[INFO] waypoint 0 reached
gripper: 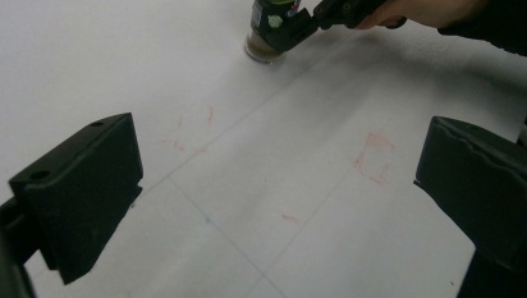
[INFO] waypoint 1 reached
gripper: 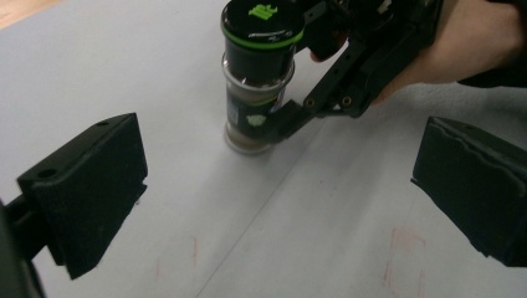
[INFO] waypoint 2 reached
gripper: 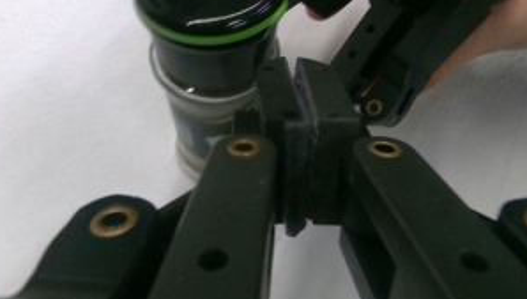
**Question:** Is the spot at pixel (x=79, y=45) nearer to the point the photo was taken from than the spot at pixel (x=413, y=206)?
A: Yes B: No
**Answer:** B

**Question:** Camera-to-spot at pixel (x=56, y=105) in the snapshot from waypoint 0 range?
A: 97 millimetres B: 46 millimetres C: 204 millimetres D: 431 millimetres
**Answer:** C

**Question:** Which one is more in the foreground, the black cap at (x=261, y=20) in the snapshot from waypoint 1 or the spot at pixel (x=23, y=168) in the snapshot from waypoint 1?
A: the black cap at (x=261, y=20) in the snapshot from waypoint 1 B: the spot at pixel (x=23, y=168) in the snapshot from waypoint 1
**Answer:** A

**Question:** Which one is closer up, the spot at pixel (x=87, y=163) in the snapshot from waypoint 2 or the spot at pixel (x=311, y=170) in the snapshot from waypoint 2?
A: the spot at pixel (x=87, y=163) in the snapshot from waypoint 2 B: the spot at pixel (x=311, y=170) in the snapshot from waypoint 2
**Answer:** B

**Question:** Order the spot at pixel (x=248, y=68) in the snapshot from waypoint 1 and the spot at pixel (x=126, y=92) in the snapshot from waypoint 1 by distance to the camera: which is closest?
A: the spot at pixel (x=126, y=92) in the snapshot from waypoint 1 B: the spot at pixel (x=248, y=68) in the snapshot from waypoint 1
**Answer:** B

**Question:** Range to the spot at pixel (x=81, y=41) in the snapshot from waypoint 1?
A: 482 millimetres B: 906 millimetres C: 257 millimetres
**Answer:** C

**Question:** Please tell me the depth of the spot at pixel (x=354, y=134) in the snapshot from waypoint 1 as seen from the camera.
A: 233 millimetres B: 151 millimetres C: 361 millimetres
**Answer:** A

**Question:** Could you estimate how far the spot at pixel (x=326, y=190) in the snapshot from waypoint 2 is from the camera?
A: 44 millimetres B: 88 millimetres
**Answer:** B

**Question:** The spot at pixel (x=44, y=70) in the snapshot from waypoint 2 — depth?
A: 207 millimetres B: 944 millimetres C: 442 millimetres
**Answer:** A

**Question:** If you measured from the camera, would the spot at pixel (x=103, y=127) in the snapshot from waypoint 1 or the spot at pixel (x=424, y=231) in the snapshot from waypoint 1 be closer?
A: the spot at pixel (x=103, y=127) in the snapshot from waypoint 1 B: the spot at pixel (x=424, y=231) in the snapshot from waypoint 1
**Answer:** A

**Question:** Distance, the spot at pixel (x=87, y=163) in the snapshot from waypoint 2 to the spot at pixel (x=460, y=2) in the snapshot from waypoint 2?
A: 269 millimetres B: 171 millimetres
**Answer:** B

